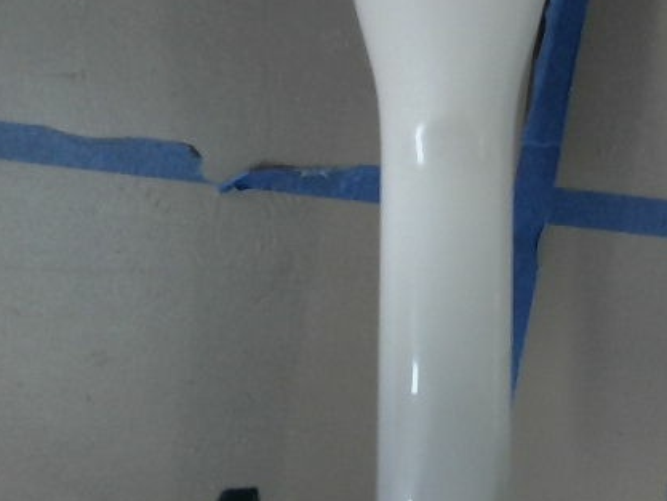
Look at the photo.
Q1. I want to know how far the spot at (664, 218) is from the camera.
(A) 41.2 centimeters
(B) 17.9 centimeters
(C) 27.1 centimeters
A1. B

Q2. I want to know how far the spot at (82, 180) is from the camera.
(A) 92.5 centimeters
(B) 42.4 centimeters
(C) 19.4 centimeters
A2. C

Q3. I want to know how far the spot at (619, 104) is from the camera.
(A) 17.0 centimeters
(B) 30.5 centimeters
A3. A

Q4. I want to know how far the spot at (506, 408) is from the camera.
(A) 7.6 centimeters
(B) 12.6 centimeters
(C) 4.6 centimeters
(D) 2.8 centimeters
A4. B

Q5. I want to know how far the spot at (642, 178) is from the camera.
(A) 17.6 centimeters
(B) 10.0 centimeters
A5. A

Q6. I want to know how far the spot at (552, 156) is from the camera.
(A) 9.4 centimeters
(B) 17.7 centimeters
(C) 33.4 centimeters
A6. B

